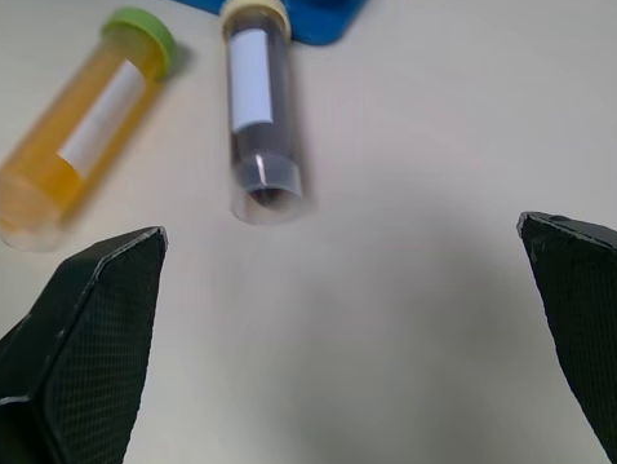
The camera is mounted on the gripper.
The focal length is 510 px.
(1) Where along the depth axis is the spot at pixel (x=146, y=122), counting from the camera?
Solution: ~22.3 cm
(2) Where along the depth axis is the spot at pixel (x=61, y=150), counting from the camera?
Solution: ~18.9 cm
(3) Where along the depth axis is the spot at pixel (x=315, y=291), counting from the camera?
Solution: ~18.3 cm
(4) Where along the depth axis is the spot at pixel (x=143, y=291), counting from the camera?
Solution: ~8.9 cm
(5) Where along the depth axis is the spot at pixel (x=21, y=243), counting from the camera?
Solution: ~18.2 cm
(6) Where along the depth axis is the spot at pixel (x=220, y=66), counting from the camera?
Solution: ~24.9 cm
(7) What's the distance to the spot at pixel (x=149, y=127) from the camera position?
Solution: ~22.2 cm
(8) For the log: distance between the spot at pixel (x=315, y=291) and the spot at pixel (x=143, y=291)?
Solution: ~9.9 cm
